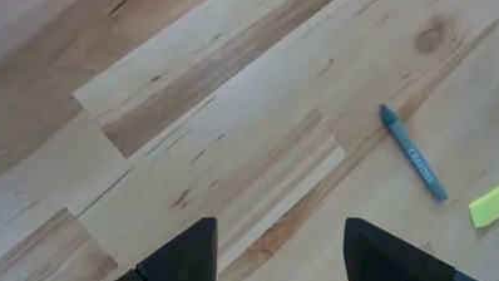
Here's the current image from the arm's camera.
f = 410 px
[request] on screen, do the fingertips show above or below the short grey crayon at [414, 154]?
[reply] below
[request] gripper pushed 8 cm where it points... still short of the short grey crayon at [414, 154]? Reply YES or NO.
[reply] YES
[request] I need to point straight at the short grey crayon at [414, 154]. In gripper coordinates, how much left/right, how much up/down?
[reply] 105 mm right; 34 mm down
